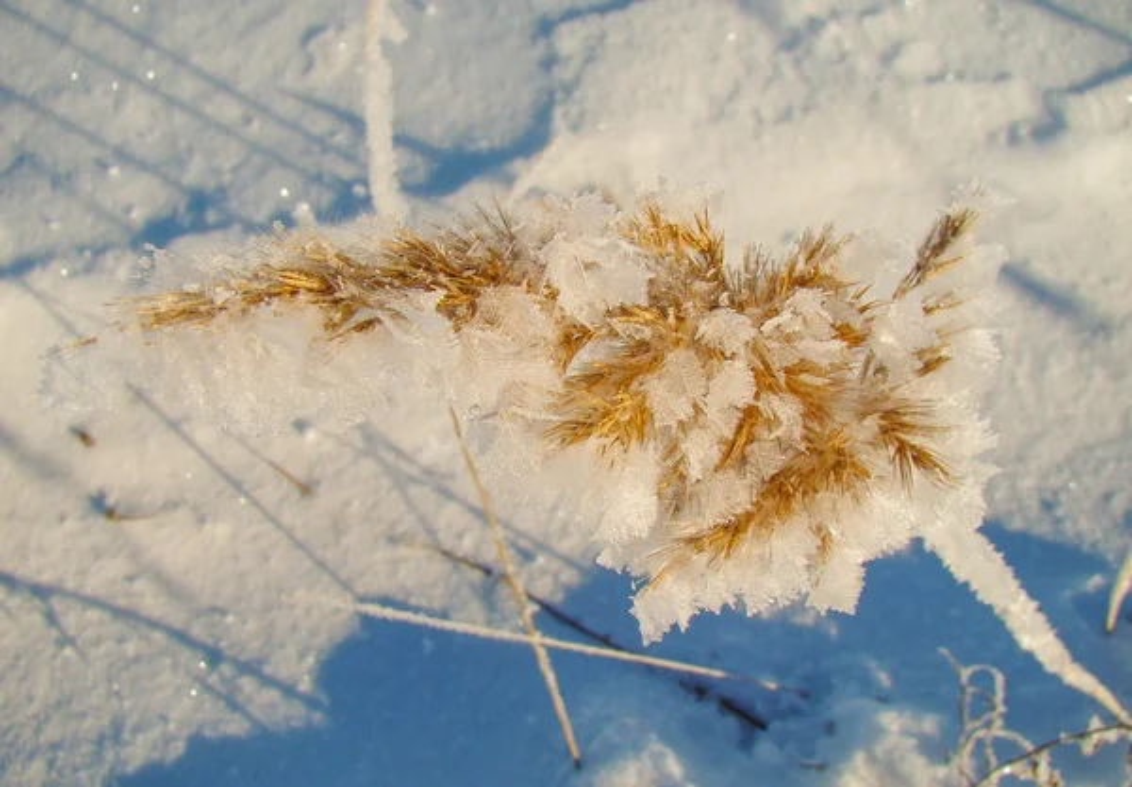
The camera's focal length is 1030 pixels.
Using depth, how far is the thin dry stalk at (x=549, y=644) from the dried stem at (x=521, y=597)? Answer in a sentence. It's about 1.6 centimetres.
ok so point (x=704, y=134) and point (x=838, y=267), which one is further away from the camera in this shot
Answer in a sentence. It's point (x=704, y=134).
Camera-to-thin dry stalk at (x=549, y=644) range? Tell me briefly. 29.8 centimetres or so.
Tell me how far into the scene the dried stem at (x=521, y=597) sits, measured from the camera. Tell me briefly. Maybe 30.4 centimetres.
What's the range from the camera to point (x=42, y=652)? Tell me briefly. Roughly 31.3 centimetres.
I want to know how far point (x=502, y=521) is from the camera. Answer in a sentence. I'd say 31.5 centimetres.
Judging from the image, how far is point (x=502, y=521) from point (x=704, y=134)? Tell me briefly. Somewhere around 13.0 centimetres.
